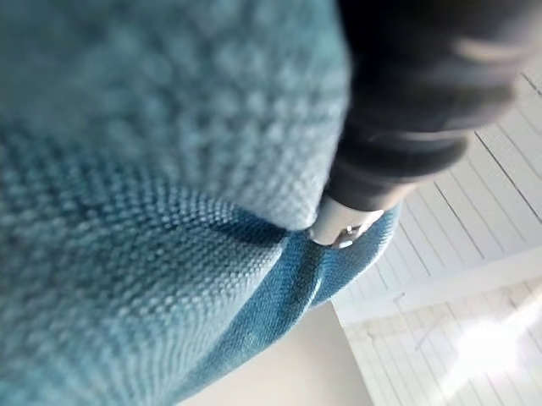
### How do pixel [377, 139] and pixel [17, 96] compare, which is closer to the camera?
Pixel [17, 96].

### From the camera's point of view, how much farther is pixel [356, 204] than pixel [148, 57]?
About 4.3 centimeters.

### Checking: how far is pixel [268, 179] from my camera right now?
About 6.1 centimeters.

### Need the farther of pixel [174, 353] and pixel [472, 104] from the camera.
Pixel [174, 353].

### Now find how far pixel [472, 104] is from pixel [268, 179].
About 4.5 centimeters.

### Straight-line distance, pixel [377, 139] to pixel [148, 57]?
About 5.1 centimeters.

